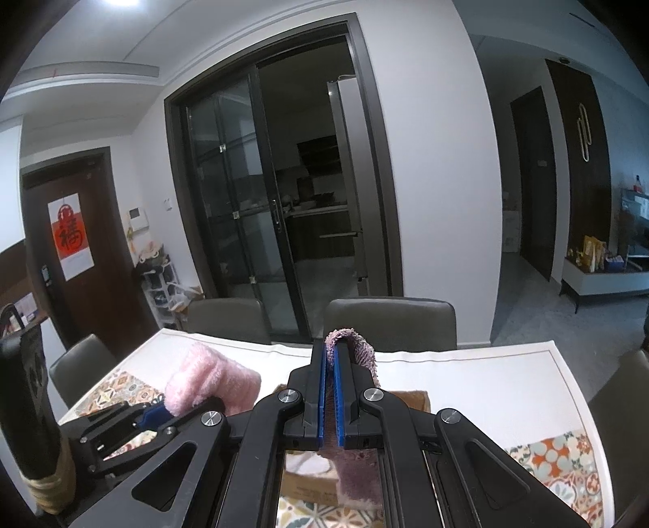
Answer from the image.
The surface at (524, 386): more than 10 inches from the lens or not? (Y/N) Y.
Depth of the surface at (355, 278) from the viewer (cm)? Around 281.8 centimeters.
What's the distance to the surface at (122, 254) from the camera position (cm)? Around 159.2 centimeters.
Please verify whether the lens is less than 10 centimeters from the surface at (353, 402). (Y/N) Y.
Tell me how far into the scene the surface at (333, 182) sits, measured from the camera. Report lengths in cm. Around 348.5 centimeters.
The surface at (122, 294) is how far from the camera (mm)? Around 1579 millimeters.
